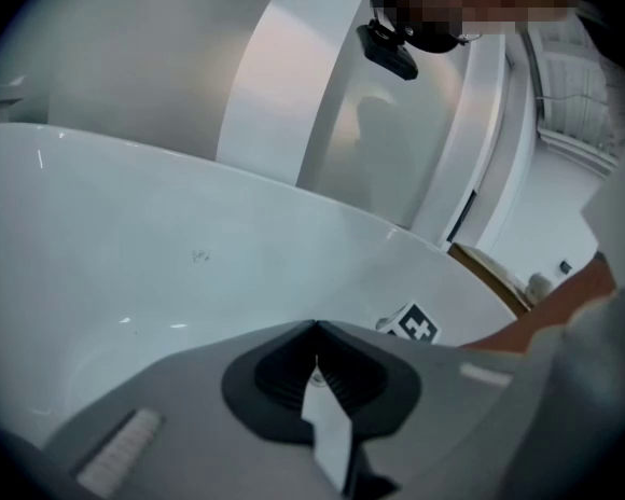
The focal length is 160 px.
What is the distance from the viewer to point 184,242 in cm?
29.7

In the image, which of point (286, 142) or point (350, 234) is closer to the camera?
point (286, 142)

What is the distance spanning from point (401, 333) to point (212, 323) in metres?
0.43

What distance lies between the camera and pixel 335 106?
0.43 metres

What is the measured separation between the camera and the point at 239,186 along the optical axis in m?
0.30

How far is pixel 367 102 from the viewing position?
45.1 cm

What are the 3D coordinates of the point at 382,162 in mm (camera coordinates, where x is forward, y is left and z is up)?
(616, -303, 380)

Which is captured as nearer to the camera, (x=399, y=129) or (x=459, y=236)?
(x=399, y=129)

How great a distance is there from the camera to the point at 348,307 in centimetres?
51.6

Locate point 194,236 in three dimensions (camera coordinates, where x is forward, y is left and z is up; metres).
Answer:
(0.302, 0.253, 0.027)

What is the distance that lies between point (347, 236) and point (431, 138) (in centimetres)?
77.1

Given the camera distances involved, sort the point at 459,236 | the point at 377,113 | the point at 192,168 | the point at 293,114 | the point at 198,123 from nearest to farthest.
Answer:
the point at 192,168
the point at 293,114
the point at 198,123
the point at 377,113
the point at 459,236

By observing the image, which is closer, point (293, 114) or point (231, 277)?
point (293, 114)

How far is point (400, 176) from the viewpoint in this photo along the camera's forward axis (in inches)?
27.14

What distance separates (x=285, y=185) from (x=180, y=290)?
0.35 meters

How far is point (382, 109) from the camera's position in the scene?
47.8 centimetres

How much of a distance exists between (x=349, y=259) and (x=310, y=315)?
0.21 meters

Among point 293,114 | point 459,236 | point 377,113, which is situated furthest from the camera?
point 459,236

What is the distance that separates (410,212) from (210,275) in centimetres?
100.9

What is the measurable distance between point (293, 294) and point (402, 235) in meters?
0.36

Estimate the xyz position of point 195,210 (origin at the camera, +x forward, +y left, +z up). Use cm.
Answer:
(28.1, 23.8, 7.8)

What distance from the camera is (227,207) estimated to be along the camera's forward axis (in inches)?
12.03

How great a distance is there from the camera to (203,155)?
1.296 ft
